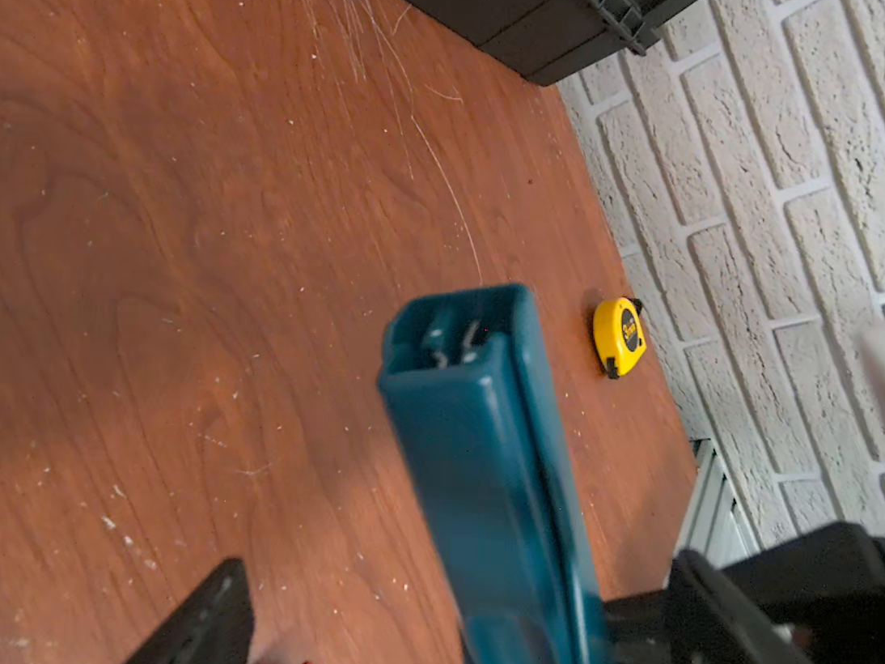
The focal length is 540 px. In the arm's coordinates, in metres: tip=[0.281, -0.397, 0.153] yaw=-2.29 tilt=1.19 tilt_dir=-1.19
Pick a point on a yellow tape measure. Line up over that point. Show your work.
Yellow tape measure: at (618, 337)
Going straight down, the gripper lands at: (467, 568)
Offset right in the picture ≈ 0.321 m
Offset up in the picture ≈ 0.163 m
Picture right, in the arm's axes = (cos(yaw), sin(yaw)) = (cos(-2.29), sin(-2.29)) = (-0.659, -0.752)
Picture up, in the arm's axes = (-sin(yaw), cos(yaw)) = (0.752, -0.659)
Move = offset right × picture right + offset up × picture up = 0.321 × (-0.659, -0.752) + 0.163 × (0.752, -0.659) = (-0.089, -0.349) m
Target = tip + move = (0.281, -0.397) + (-0.089, -0.349) = (0.192, -0.746) m
Length of the move = √((-0.089)² + (-0.349)²) = 0.360 m
Lined up to begin with (within 0.02 m)? 0.360 ≥ 0.02, so no
